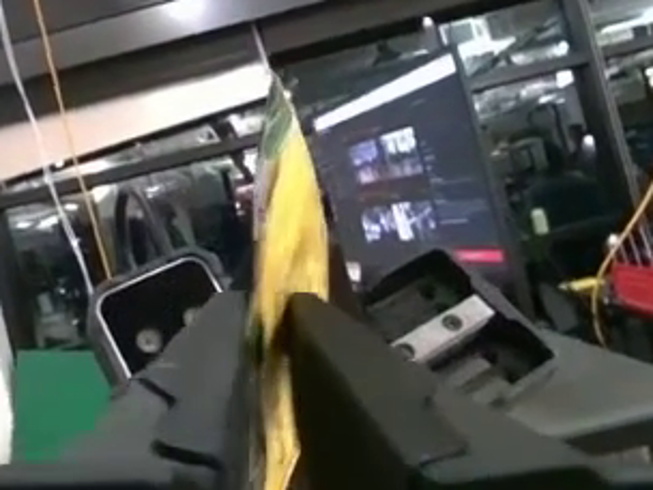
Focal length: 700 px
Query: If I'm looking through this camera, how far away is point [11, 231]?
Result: 377 centimetres
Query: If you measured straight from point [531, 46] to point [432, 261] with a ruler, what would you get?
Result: 394 centimetres
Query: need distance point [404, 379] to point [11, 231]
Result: 412 centimetres
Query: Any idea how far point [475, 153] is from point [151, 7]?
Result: 312 centimetres
